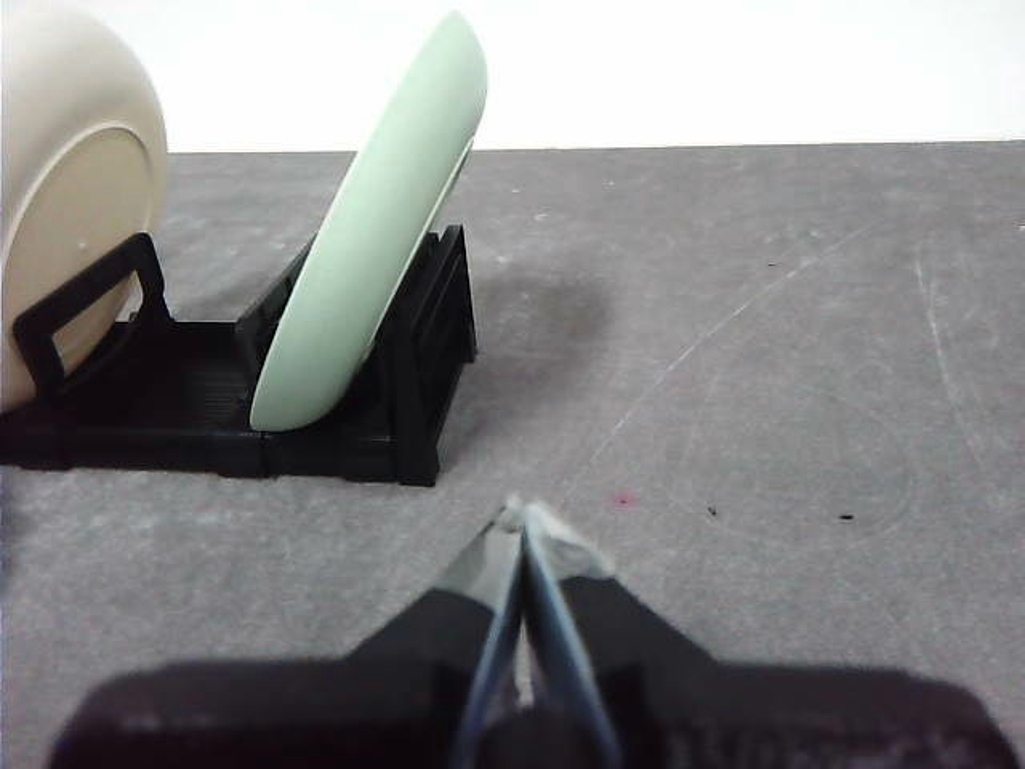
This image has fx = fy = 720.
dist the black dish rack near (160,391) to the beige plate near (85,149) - 130 mm
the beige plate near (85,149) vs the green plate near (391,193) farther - the beige plate
